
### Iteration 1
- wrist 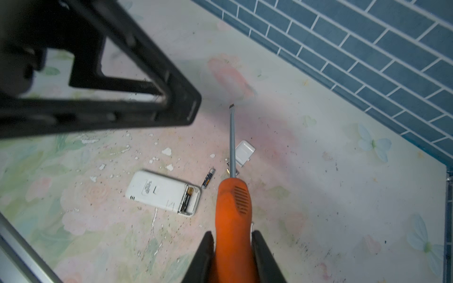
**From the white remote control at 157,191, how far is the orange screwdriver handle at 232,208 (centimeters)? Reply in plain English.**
That's roughly 26.7 centimeters.

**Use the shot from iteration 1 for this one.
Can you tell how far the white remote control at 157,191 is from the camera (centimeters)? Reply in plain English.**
The depth is 30.5 centimeters.


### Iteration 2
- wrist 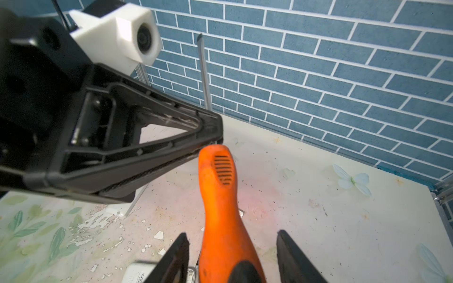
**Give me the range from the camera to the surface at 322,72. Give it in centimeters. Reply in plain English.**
About 45.2 centimeters.

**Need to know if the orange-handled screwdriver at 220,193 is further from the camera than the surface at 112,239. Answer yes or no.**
no

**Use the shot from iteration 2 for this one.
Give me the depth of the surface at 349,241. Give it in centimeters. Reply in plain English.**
37.4 centimeters from the camera.

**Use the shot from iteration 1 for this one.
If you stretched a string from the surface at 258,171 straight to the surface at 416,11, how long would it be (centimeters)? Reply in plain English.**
That's roughly 45.4 centimeters.


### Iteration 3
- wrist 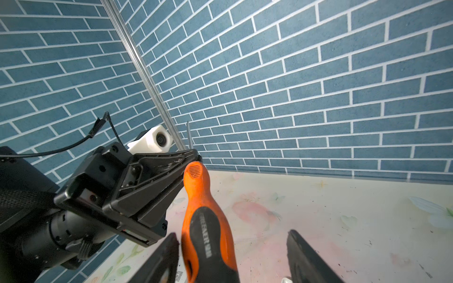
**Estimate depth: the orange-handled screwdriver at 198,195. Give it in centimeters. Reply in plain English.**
I'd say 12.0 centimeters.

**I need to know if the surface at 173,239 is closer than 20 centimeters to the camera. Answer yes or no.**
yes

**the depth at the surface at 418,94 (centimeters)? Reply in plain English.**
Estimated at 35.8 centimeters.


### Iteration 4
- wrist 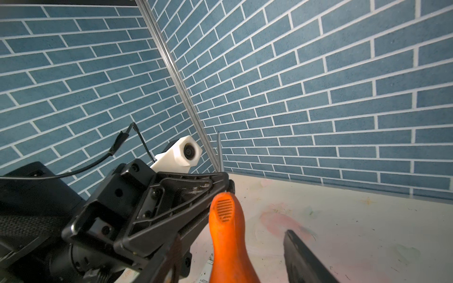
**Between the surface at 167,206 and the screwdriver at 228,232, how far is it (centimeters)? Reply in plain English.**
Approximately 7.6 centimeters.

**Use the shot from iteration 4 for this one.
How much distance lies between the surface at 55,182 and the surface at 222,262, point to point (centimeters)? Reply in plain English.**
roughly 18.8 centimeters


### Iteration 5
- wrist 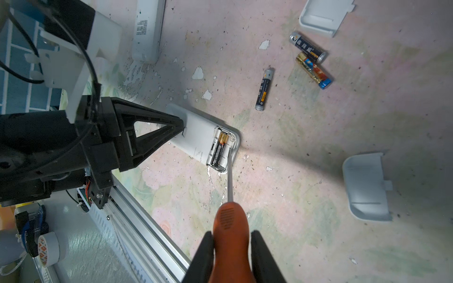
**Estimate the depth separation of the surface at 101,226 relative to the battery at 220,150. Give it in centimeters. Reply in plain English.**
16.6 centimeters, approximately.

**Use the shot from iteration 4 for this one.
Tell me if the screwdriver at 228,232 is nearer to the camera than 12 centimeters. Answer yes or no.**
yes

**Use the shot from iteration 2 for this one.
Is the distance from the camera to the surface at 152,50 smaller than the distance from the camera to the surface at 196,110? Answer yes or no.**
no

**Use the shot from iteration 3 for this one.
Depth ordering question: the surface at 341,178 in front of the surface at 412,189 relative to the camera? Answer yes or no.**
no

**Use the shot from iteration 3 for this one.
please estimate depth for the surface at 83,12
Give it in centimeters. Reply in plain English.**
Close to 60.4 centimeters.

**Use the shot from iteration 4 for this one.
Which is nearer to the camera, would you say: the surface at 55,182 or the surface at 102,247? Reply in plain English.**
It's the surface at 102,247.

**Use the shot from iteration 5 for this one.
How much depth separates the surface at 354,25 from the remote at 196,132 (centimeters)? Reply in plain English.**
Roughly 6.8 centimeters farther from the camera.

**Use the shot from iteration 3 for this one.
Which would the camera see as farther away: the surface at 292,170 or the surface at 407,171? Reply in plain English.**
The surface at 292,170, by depth.

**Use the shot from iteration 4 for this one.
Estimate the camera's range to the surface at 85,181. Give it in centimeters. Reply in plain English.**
About 56.1 centimeters.

